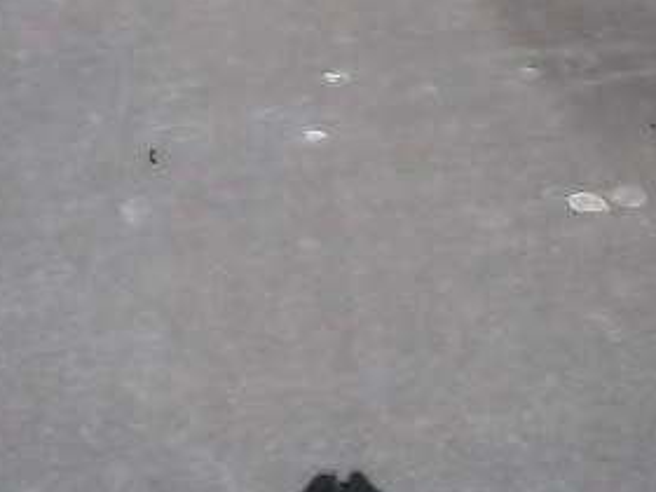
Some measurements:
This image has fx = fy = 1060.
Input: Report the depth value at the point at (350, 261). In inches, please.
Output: That's 15.9 inches.
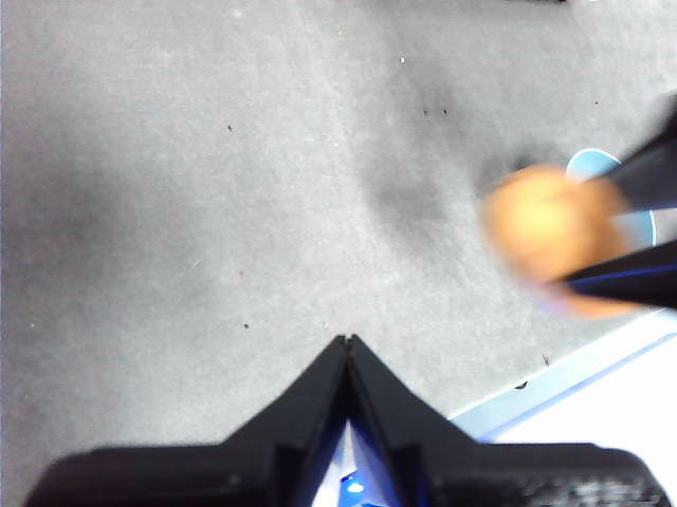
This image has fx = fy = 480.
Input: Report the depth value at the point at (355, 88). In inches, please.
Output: That's 16.5 inches.
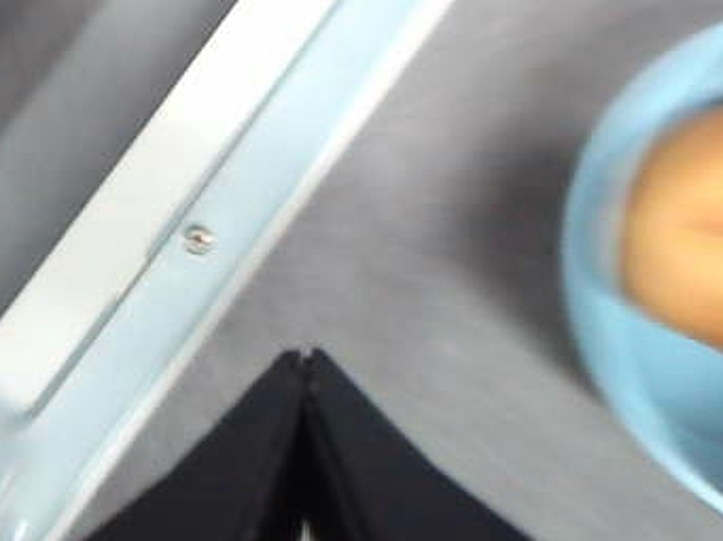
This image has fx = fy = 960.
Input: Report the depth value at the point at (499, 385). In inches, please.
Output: That's 10.5 inches.
